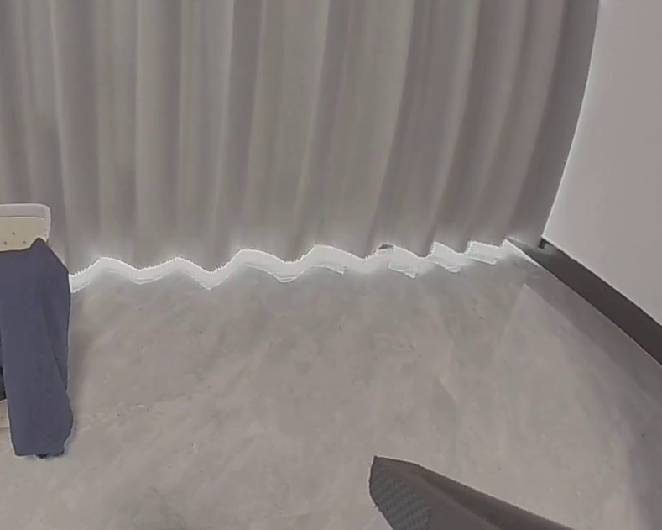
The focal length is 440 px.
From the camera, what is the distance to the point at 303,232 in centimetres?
133.0

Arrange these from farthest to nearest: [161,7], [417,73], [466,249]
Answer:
[466,249] > [417,73] > [161,7]

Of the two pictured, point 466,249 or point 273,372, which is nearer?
point 273,372

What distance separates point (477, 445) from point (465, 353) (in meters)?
0.305

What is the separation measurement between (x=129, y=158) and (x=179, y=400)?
24.79 inches

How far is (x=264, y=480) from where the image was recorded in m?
0.719

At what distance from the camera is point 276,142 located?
1.178 metres

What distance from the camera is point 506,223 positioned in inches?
66.94

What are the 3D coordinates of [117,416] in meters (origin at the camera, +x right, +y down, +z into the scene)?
(-0.385, 0.297, 0.741)

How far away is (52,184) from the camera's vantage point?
3.097 feet

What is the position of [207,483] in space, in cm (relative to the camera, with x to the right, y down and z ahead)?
(-18.4, 37.1, 68.1)

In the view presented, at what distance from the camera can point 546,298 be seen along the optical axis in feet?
4.999

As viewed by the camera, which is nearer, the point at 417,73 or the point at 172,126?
the point at 172,126

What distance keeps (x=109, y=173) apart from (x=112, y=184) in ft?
0.103

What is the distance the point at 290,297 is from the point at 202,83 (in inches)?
24.42

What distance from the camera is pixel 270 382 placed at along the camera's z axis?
933 mm

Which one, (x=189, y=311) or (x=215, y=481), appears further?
(x=189, y=311)

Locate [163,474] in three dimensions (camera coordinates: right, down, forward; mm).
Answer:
(-260, 362, 670)

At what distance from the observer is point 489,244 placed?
5.748ft

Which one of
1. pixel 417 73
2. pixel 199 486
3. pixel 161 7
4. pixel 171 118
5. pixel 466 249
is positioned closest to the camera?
pixel 199 486

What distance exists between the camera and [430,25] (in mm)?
1193

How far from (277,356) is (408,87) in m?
0.814

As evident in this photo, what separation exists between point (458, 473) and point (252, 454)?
390mm
